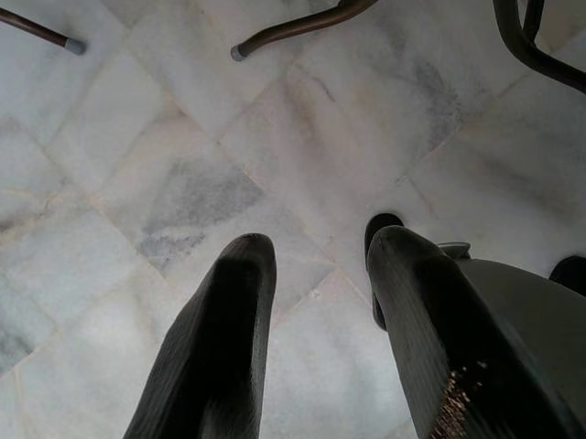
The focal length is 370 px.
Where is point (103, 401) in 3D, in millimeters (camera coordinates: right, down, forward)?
(-379, 359, 725)

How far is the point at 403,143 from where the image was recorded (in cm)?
64.2

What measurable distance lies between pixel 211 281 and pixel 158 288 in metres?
0.688

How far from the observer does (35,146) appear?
0.746 meters

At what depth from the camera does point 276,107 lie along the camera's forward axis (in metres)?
0.674

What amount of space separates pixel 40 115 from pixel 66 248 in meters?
0.274

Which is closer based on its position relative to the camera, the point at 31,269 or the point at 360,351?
the point at 360,351

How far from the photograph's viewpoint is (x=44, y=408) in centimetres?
74.4

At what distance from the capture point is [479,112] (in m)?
0.626

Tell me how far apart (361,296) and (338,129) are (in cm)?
29.7

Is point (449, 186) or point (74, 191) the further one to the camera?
point (74, 191)

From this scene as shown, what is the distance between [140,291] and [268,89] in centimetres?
45.2

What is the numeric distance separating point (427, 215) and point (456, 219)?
0.049m

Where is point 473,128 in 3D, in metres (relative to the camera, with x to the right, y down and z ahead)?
(0.300, -0.154, 0.627)

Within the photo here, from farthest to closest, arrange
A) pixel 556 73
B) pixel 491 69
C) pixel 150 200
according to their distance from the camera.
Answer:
pixel 150 200 > pixel 491 69 > pixel 556 73

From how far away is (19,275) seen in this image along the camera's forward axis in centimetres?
75.1

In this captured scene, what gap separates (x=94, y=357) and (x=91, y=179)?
1.147 ft

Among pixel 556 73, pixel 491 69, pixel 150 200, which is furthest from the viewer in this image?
pixel 150 200

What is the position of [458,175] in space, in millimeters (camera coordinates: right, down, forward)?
(274, -75, 630)

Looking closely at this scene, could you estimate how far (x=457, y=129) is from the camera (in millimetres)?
630

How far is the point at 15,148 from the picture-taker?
0.753m

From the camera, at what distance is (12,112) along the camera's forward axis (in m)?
0.754

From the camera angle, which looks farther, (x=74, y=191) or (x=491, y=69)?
(x=74, y=191)
